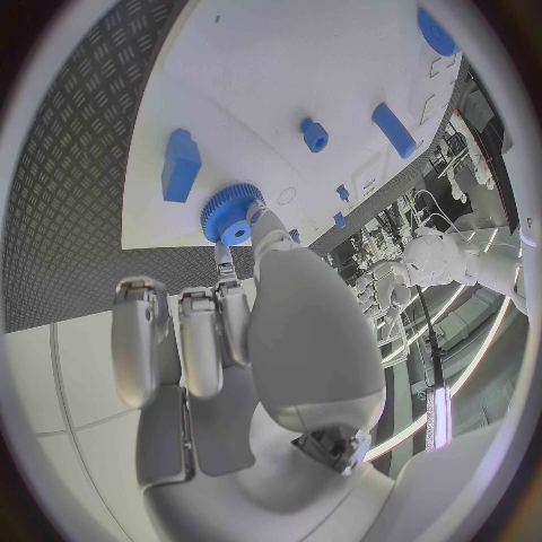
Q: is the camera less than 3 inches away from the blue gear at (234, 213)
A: No.
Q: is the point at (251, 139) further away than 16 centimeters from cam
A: No.
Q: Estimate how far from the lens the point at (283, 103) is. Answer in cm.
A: Approx. 6.8 centimeters.
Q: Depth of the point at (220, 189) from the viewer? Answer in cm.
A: Approx. 11.0 centimeters.
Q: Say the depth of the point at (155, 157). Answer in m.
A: Approx. 0.062 meters.
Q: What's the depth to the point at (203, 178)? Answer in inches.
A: Approx. 3.7 inches.
